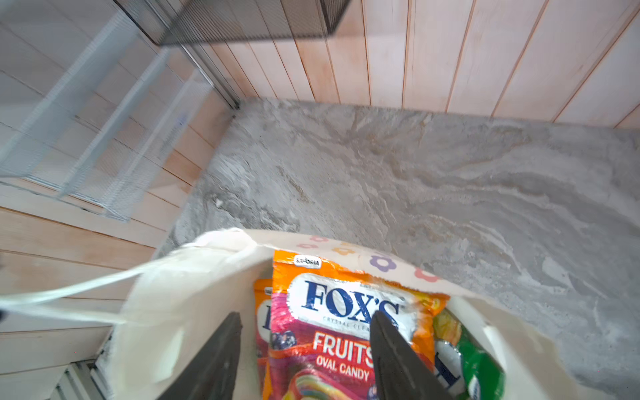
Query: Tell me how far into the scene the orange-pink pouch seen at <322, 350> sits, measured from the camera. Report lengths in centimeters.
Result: 15.9
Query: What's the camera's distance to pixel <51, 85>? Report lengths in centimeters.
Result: 36.1
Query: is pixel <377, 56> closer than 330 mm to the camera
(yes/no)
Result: no
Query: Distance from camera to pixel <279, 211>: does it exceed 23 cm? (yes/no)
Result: yes
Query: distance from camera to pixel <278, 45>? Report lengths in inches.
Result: 19.1
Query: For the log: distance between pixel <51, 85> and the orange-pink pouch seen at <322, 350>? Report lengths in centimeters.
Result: 54.3
